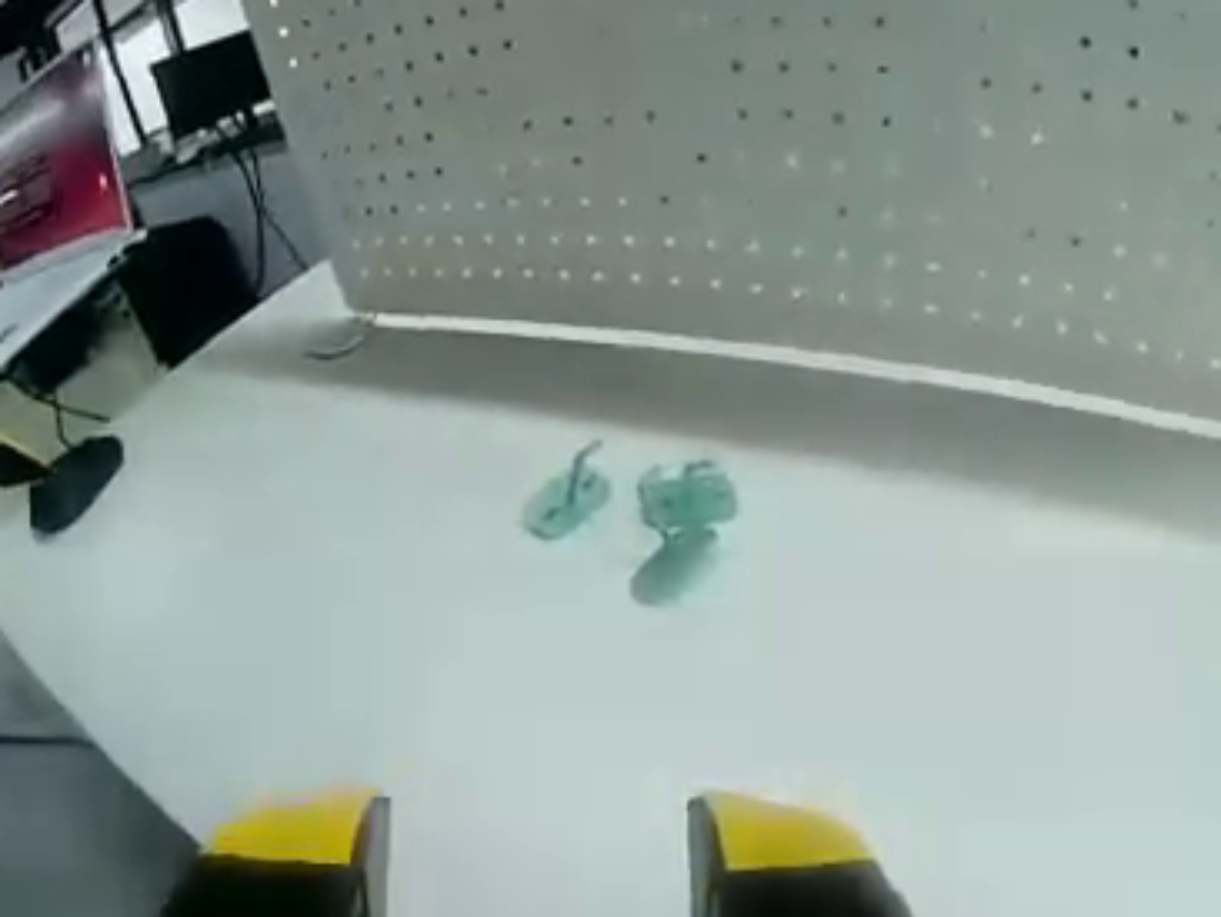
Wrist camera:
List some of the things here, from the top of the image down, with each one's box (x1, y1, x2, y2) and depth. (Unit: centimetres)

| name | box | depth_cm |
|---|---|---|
| black monitor | [150, 33, 270, 143] | 239.3 |
| black chair | [117, 217, 254, 367] | 247.1 |
| green plastic hook | [524, 440, 610, 540] | 34.5 |

